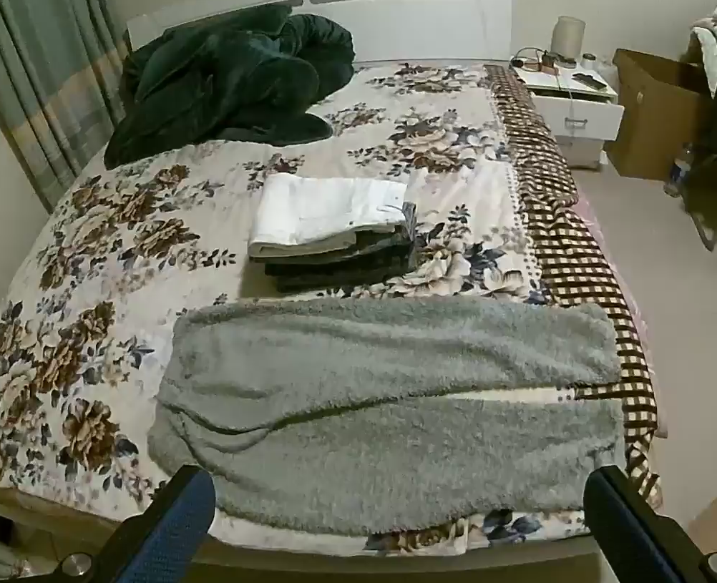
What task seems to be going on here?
Folding and stacking clothes
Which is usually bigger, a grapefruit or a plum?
A grapefruit is usually bigger than a plum.
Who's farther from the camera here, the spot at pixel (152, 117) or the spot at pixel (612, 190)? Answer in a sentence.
The farther one is the spot at pixel (612, 190).
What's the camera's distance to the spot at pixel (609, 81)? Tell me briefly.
About 1.72 m.
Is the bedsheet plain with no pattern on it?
No, it has a floral pattern.
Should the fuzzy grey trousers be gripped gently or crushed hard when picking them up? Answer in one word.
Gently
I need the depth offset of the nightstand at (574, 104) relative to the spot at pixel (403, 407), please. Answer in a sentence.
The nightstand at (574, 104) sits 0.84 m further back.
